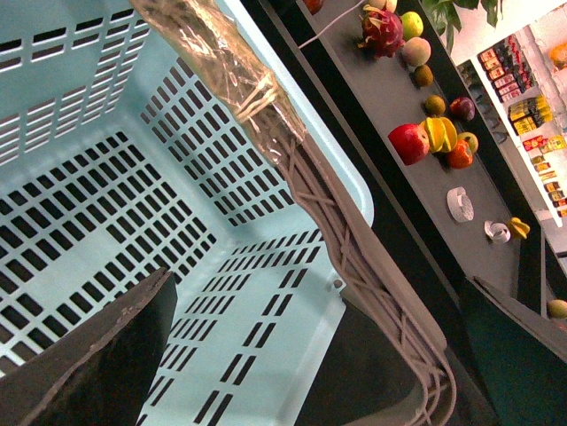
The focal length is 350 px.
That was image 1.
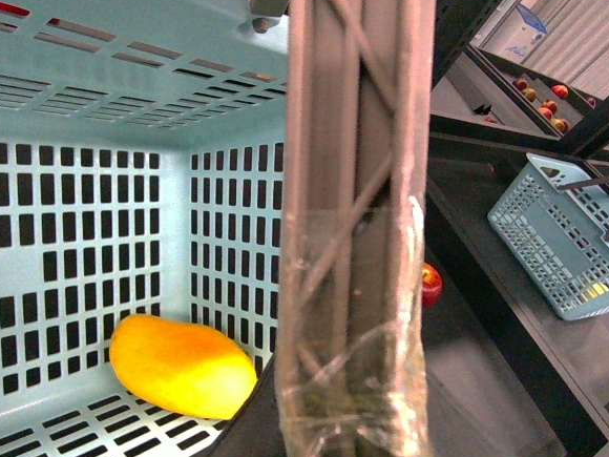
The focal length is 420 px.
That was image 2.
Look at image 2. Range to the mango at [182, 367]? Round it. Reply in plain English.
29 centimeters, roughly.

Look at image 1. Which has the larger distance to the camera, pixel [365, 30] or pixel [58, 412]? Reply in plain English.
Pixel [365, 30] is further.

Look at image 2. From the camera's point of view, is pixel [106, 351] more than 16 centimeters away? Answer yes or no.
yes

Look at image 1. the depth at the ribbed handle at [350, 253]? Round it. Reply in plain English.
12 centimeters or so.

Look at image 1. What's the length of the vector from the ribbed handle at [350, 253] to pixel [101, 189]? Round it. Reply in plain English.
The distance is about 33 centimeters.

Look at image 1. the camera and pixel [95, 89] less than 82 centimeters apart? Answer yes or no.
yes

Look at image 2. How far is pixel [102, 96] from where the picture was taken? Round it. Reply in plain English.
23 centimeters from the camera.

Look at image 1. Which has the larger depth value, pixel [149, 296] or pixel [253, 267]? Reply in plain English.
Pixel [253, 267], it's more distant.

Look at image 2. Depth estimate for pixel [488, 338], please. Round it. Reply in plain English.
Maybe 81 centimeters.

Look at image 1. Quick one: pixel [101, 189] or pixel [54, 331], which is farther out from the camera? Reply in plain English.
Probably pixel [101, 189].

